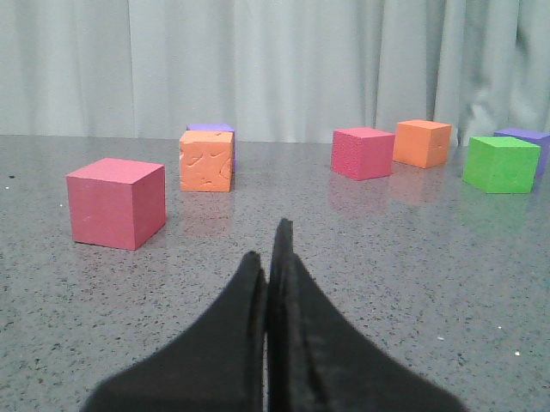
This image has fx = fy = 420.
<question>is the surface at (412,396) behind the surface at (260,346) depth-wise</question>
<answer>No.</answer>
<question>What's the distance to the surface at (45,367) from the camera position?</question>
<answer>23.3 centimeters.</answer>
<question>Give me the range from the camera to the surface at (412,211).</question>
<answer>47.1 centimeters.</answer>
